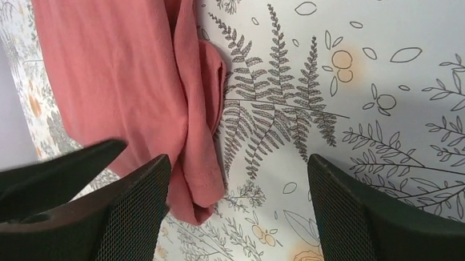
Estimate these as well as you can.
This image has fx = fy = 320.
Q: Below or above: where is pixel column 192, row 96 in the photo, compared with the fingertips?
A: In the photo, pixel column 192, row 96 is above the fingertips.
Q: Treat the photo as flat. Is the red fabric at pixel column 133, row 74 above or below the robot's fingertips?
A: In the photo, the red fabric at pixel column 133, row 74 is above the robot's fingertips.
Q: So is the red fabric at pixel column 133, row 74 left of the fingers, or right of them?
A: It's left for the red fabric at pixel column 133, row 74.
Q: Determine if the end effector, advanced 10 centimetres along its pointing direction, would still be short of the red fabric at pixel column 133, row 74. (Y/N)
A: N
